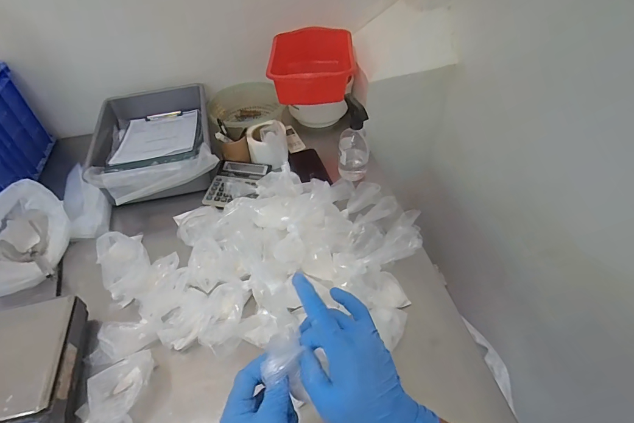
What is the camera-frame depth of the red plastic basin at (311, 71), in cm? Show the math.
Edge pixels: (267, 65), (356, 65)
Real size across the view ~ 24.4 cm
Size in pixels = 356 - 267 = 89 px
Focal length ~ 350 px
Depth = focal length * real size / size in pixels = 350 * 24.4 / 89 = 96.0 cm
